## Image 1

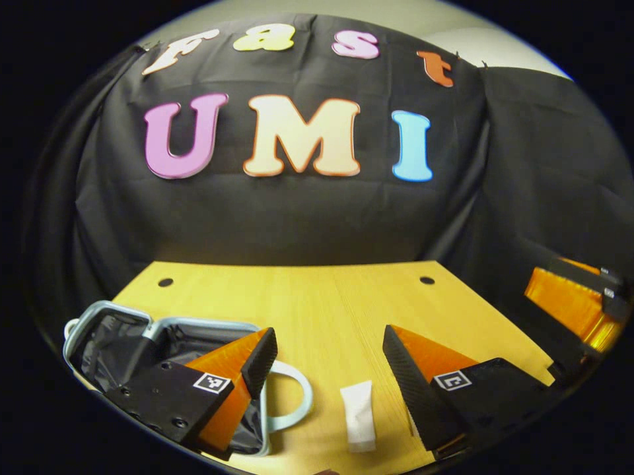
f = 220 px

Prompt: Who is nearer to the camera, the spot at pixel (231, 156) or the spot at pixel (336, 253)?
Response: the spot at pixel (231, 156)

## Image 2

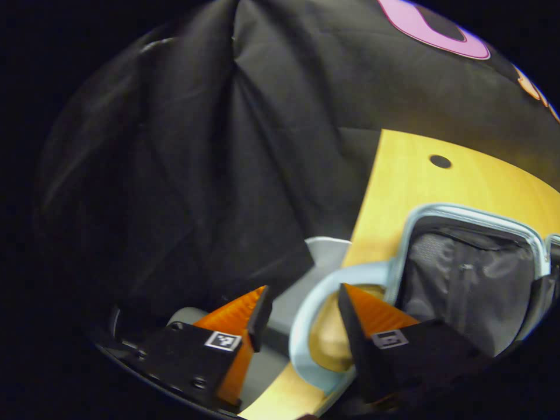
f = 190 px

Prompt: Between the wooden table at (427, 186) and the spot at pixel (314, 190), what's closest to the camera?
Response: the wooden table at (427, 186)

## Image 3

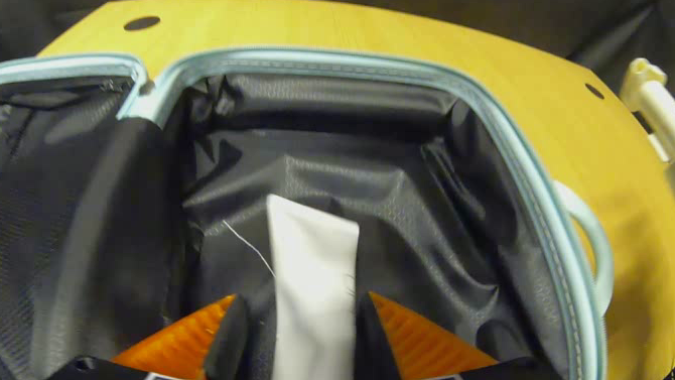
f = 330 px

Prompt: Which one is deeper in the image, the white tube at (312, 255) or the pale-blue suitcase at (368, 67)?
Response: the pale-blue suitcase

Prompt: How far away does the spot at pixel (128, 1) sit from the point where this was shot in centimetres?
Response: 38.9 cm

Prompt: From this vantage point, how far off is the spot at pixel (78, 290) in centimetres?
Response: 8.2 cm

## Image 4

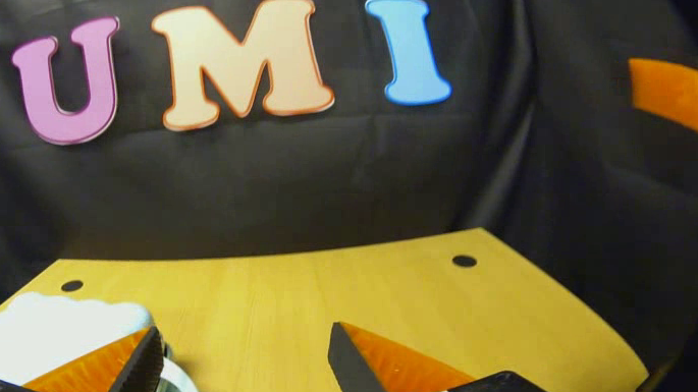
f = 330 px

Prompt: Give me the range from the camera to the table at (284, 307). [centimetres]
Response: 50.6 cm

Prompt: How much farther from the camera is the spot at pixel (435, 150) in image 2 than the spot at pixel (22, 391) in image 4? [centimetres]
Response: 26.1 cm

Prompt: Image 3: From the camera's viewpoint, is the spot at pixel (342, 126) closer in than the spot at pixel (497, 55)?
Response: yes

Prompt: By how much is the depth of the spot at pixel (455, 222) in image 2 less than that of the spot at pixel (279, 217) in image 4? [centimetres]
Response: 56.7 cm

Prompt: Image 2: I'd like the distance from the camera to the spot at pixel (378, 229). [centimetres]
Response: 22.2 cm

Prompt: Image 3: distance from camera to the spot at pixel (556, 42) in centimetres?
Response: 55.1 cm

